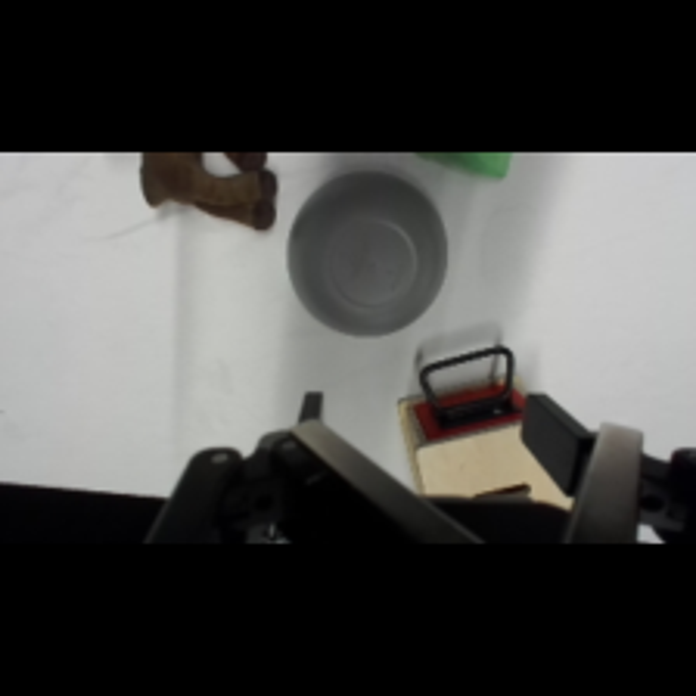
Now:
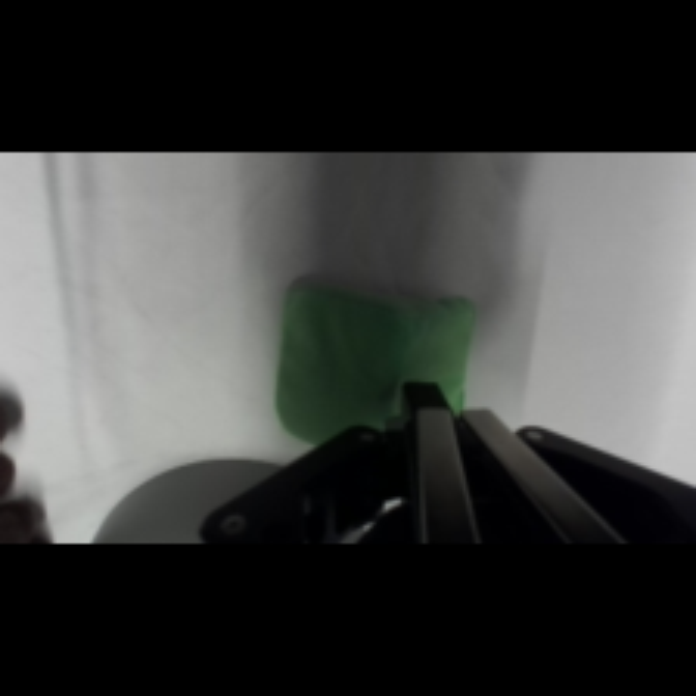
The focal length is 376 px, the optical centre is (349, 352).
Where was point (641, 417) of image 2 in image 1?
[599, 180]
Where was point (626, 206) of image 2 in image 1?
out of view
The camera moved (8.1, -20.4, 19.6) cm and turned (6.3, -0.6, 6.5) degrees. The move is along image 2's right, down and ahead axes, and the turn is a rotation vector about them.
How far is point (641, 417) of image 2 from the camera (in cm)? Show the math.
Match in image 1: (599, 180)
Lens distortion: small
Corrected for the turn = (599, 180) rotated by (-6.3, 0.6, -6.5) degrees = (575, 201)
Shift in y = 201 - 417 = -216 px
Pixels from centre = 201 - 352 = -151 px
Depth = (focal length × move down - pixels from centre × move ahead) / shift = (376 × (-20.4) - (-151) × 19.6) / (-216) = (-7670.4 - (-2959.6)) / (-216) = -4710.8 / (-216) = 21.8 cm
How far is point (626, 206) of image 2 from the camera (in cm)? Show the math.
Match in image 1: out of view, so can't triangulate
Estimated depth ≈ 19.0 cm
